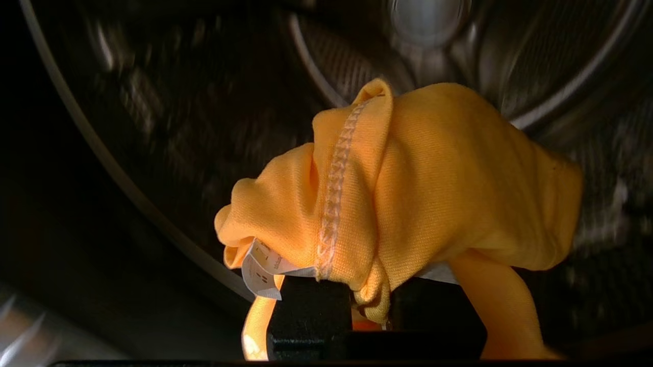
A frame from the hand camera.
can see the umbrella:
No
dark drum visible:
Yes
